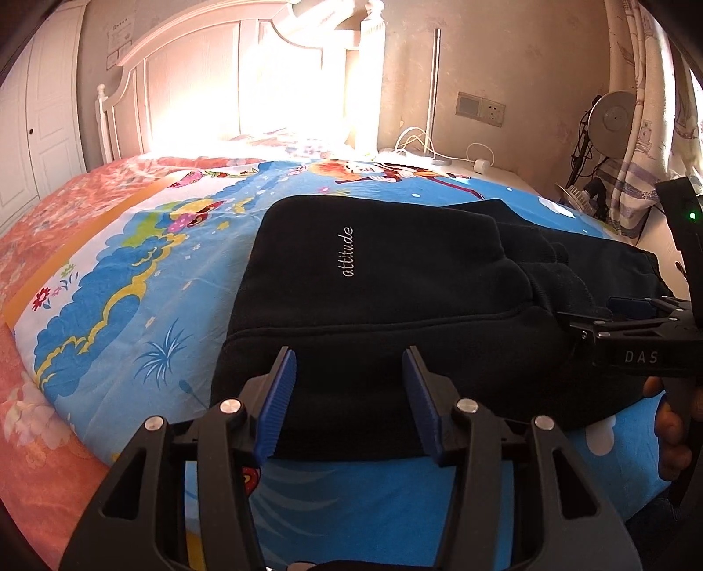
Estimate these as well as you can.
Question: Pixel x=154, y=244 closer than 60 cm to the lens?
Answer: Yes

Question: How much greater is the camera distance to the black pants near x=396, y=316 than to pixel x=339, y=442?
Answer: Close to 3.6 cm.

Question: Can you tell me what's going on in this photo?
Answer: A gripper with two jaws is held in front of a folded dark garment on a bed with colourful bedding, while a hand holds another black device on the right.

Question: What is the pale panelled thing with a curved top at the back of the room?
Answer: It is the headboard of a bed.

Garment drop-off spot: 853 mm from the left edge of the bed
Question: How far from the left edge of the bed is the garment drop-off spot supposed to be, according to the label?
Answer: The label puts it at 853 mm from the left edge of the bed.

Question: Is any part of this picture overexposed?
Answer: Yes, around the headboard

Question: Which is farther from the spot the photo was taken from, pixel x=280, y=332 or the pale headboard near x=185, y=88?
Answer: The pale headboard near x=185, y=88 is the farther one.

